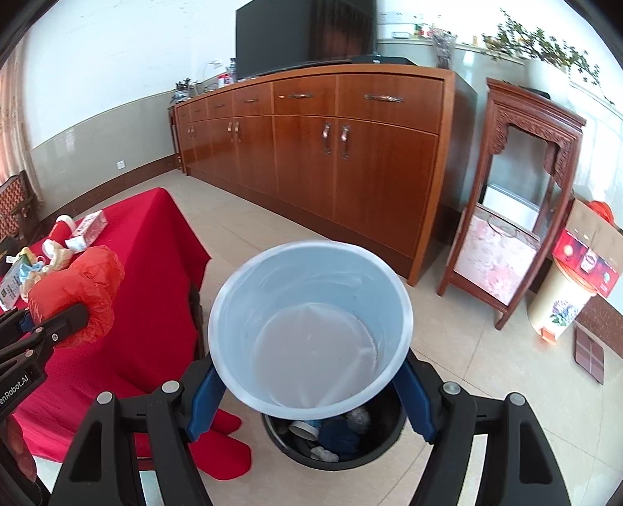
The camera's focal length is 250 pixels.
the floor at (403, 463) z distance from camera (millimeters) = 392
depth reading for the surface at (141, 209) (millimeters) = 442
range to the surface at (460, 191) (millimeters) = 942
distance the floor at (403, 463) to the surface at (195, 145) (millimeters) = 2303
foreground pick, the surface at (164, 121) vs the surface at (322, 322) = surface at (322, 322)
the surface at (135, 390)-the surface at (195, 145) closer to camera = surface at (135, 390)
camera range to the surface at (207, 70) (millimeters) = 1843
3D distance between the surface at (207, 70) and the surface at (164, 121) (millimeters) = 760
